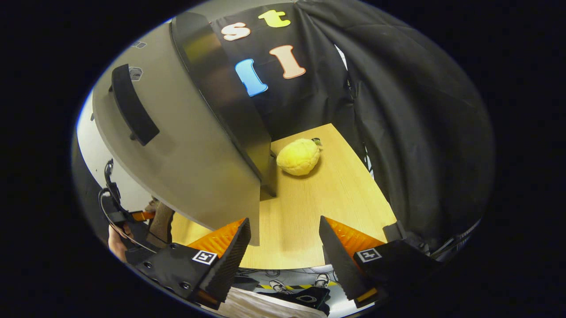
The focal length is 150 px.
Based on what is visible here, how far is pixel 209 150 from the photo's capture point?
0.790 feet

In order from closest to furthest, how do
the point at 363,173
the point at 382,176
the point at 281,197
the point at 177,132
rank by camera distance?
the point at 177,132 < the point at 363,173 < the point at 281,197 < the point at 382,176

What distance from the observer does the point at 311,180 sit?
529 mm

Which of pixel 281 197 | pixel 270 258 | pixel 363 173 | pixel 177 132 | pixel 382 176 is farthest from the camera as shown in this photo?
pixel 382 176

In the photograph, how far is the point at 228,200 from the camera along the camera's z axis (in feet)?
0.815

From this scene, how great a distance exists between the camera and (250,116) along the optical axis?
0.478 meters

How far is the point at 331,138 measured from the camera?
0.684m

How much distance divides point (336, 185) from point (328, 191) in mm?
35

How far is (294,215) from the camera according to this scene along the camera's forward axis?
44.0 centimetres

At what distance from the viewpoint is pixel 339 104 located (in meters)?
0.853

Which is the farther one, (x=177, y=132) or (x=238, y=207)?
(x=238, y=207)

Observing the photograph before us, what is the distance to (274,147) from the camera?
827mm

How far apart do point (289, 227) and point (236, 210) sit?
0.752ft

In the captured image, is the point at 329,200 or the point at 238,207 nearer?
the point at 238,207

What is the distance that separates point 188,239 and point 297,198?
2.017ft

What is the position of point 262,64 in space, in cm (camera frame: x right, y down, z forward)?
(-14.1, -71.6, 69.1)

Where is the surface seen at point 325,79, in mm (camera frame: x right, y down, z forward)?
(286, -650, 782)

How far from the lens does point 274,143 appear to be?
865 mm

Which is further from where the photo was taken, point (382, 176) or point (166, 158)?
point (382, 176)

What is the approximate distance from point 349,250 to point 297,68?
1041 mm

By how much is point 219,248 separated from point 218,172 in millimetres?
195

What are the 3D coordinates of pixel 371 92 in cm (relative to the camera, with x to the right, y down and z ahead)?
(48.5, -44.4, 57.7)

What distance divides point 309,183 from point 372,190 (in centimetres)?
23.3
